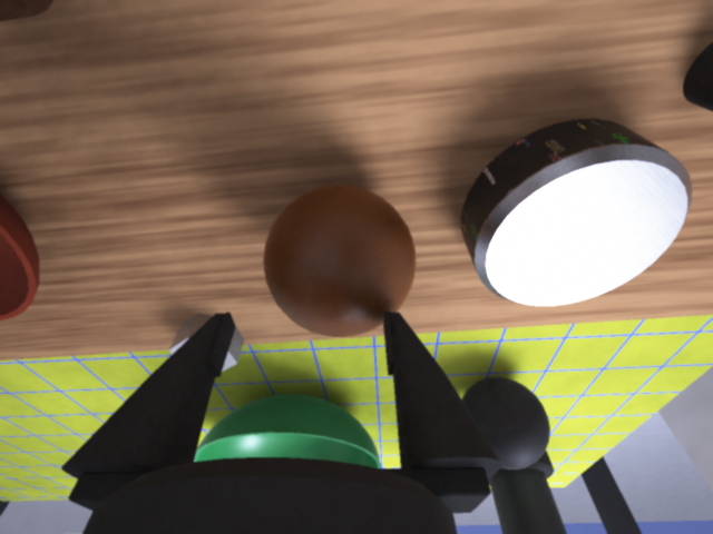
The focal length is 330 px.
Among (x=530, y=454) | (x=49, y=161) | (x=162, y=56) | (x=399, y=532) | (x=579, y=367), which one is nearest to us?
(x=399, y=532)

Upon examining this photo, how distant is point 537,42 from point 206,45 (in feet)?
0.40

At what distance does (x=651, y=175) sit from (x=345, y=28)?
12.2 centimetres

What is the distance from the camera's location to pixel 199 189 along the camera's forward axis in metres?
0.16

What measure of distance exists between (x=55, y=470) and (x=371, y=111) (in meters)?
0.61

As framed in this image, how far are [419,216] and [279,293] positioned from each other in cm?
8.5

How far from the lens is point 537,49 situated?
4.83 inches

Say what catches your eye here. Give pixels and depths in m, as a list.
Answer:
- bowl [292, 422]: 0.244 m
- ball [339, 260]: 0.115 m
- can [573, 211]: 0.130 m

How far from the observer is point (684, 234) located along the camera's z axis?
0.594 ft

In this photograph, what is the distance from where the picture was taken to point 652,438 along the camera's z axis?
1974mm

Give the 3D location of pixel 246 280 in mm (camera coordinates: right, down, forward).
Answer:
(-68, 9, 204)

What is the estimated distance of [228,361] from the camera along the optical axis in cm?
22.7

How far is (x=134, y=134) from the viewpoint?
0.14 metres

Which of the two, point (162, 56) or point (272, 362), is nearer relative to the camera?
point (162, 56)

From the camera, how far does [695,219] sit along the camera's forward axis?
175mm

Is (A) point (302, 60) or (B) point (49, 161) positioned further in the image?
(B) point (49, 161)

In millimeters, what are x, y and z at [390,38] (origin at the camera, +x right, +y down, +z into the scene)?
(12, -83, 120)

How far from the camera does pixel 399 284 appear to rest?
12.7cm
